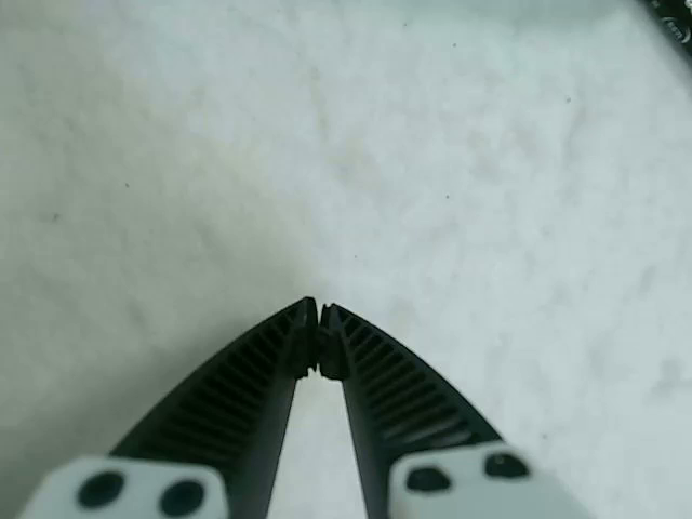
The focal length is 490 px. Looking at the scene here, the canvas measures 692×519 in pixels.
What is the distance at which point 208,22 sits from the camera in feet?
0.475

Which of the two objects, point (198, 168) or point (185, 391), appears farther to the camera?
point (198, 168)

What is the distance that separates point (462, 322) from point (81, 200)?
116 mm

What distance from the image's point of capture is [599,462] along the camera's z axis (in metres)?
0.158

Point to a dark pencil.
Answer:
(677, 24)

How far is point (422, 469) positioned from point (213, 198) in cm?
9.7

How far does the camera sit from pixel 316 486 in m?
0.141

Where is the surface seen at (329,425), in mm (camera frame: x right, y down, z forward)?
(-8, 48, 143)

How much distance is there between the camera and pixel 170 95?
14.1 centimetres

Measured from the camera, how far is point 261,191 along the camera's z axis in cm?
14.4

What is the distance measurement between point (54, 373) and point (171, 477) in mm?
78

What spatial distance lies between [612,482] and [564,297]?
61 mm

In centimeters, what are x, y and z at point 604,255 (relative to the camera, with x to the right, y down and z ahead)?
(8.3, -0.1, 16.3)

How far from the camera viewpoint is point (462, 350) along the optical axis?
0.152 metres

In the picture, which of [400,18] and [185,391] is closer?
[185,391]

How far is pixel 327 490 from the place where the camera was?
142 millimetres

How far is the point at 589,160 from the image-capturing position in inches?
6.44
